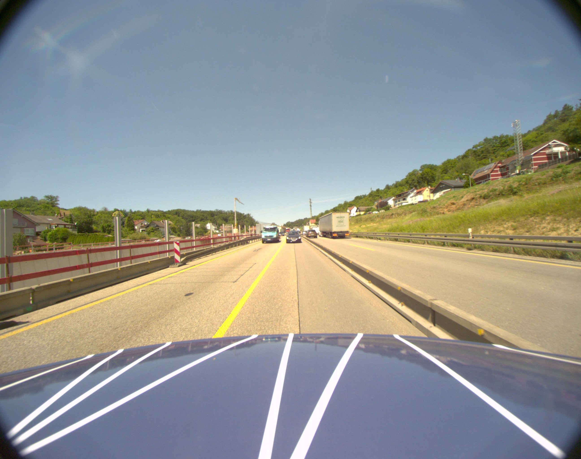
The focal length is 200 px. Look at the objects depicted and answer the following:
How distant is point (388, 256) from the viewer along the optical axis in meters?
11.4

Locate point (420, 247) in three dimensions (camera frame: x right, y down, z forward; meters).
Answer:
(9.27, 1.15, 14.63)

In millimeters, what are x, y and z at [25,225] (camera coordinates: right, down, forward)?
(-78717, -1993, 60254)

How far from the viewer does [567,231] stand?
10801 millimetres

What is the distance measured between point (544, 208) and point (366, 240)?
13.6 metres

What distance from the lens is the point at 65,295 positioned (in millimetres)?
5151

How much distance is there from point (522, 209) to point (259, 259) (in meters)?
18.6

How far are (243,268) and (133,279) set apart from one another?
4018 mm

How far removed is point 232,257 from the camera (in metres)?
13.4

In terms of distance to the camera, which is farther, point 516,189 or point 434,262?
point 516,189

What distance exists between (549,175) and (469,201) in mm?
9758

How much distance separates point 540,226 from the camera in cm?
1220

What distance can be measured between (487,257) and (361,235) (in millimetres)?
19649

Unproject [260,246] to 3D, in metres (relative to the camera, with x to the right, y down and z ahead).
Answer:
(-3.35, 1.58, 21.65)

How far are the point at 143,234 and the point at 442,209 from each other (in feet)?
306

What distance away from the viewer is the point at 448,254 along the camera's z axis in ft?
37.2

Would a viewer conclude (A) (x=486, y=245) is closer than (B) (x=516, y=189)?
Yes

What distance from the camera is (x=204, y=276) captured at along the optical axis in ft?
26.3

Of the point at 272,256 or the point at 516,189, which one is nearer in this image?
the point at 272,256

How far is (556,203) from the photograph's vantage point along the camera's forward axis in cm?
1273

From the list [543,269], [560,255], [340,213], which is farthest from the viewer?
[340,213]

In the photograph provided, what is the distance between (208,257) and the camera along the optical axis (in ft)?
45.2

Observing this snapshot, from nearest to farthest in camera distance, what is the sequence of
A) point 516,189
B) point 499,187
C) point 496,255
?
point 496,255 → point 516,189 → point 499,187
